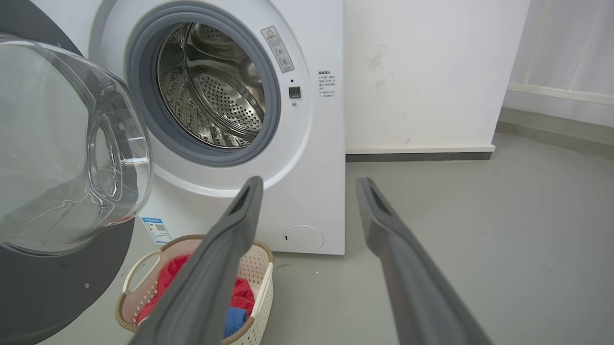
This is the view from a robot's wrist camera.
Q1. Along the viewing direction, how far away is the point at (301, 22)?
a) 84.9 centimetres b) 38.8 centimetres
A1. b

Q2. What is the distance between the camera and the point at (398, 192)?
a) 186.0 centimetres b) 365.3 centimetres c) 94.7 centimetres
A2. c

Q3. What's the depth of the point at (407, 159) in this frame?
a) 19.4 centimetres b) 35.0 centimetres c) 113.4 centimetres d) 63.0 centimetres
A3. c

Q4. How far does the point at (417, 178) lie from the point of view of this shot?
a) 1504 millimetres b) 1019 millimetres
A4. b

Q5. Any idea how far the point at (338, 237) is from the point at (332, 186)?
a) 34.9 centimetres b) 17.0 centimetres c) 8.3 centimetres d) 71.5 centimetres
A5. b

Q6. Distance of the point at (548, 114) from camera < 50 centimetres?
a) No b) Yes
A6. a

